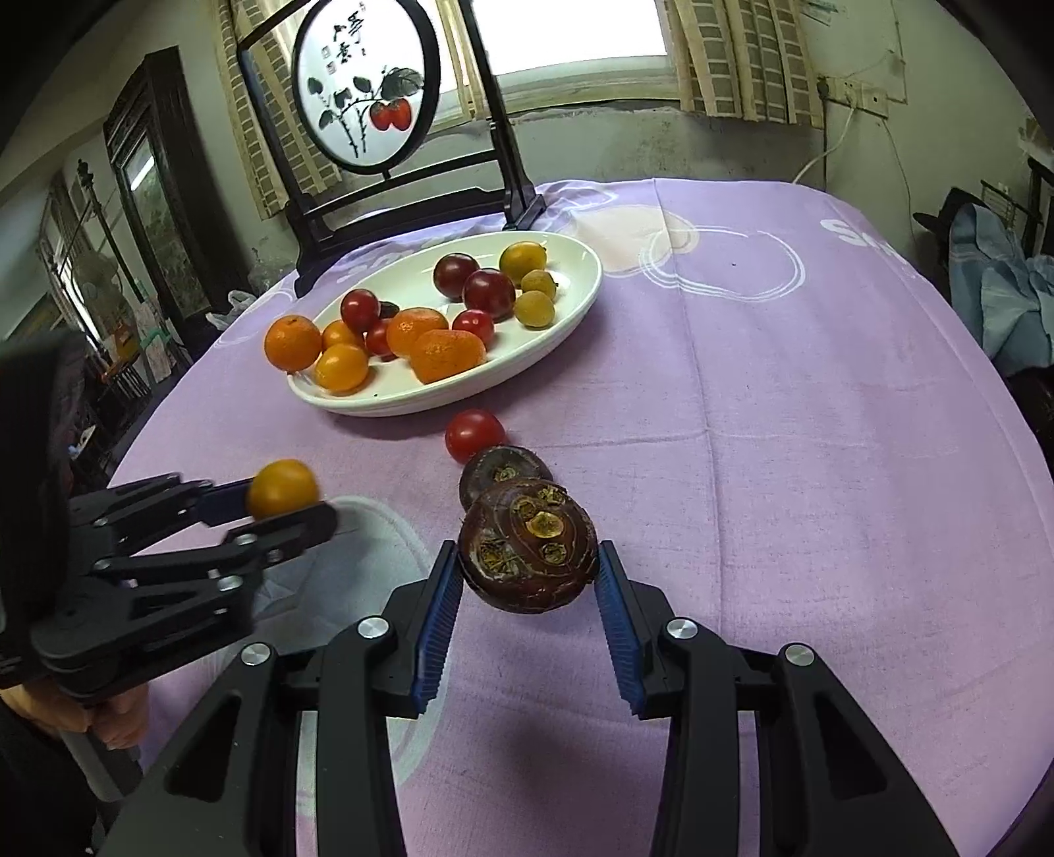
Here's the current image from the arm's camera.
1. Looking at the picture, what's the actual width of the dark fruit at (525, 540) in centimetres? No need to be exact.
4 cm
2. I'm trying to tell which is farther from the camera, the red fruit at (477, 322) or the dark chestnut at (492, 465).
the red fruit
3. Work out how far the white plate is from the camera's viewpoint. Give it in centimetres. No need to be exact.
37 cm
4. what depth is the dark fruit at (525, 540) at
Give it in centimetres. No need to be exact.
11 cm
